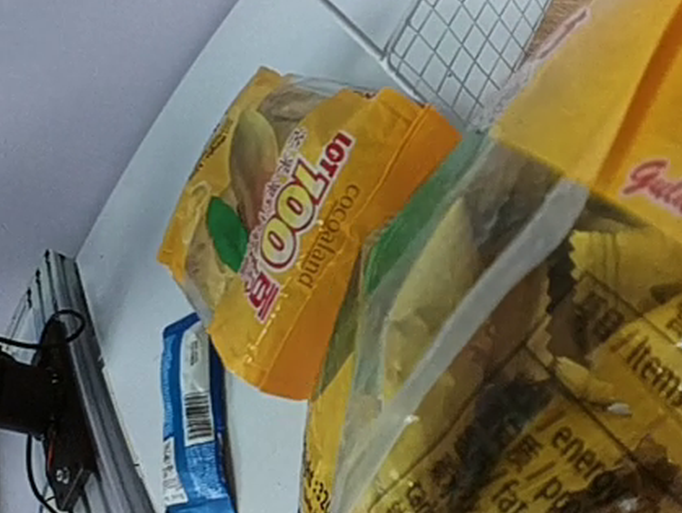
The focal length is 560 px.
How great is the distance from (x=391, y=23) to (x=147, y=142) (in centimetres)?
31.8

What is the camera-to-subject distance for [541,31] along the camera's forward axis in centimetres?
24.5

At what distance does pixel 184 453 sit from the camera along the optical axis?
31.3 cm

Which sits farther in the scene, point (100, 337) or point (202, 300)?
point (100, 337)

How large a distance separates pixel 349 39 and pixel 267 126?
147 millimetres

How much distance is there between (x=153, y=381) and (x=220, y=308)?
0.584 feet

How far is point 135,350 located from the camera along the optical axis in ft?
1.38

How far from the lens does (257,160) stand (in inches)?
10.16

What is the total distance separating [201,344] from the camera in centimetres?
33.9

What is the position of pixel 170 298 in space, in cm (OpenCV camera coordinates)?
(-12.9, 3.2, 41.0)

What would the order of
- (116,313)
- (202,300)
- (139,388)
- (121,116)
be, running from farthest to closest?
(121,116), (116,313), (139,388), (202,300)

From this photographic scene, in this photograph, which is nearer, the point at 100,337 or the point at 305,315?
the point at 305,315

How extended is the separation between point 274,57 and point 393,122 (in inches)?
10.16

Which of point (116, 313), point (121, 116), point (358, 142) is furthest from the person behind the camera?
point (121, 116)

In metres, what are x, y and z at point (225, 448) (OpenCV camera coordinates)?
(-0.069, 0.112, 0.311)

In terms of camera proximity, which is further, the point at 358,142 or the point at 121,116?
the point at 121,116

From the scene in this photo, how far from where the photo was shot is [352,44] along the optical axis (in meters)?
0.37

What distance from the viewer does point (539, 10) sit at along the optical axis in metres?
0.25

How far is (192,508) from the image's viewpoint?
0.31 m

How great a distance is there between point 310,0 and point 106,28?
0.721 feet

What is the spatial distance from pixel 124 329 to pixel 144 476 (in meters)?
0.13

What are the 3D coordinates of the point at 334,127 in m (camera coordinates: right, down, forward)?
(-0.003, -0.051, 0.220)

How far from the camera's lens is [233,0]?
55.0 centimetres
